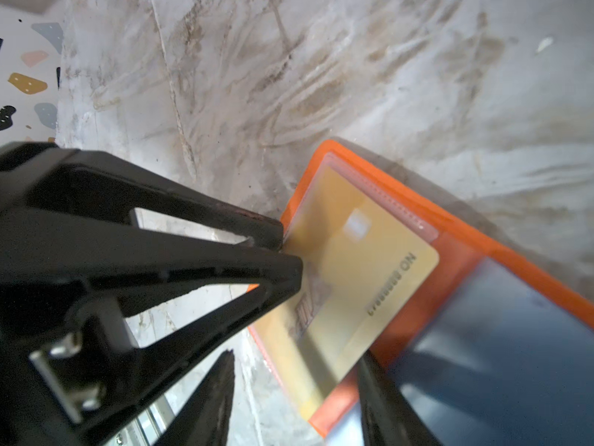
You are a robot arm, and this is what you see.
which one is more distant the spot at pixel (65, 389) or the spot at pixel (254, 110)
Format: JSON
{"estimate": "spot at pixel (254, 110)"}
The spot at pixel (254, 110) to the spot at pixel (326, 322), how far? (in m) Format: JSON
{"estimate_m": 0.105}
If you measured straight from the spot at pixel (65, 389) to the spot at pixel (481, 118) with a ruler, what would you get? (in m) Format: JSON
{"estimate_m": 0.135}
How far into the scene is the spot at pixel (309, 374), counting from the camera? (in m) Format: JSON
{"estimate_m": 0.099}
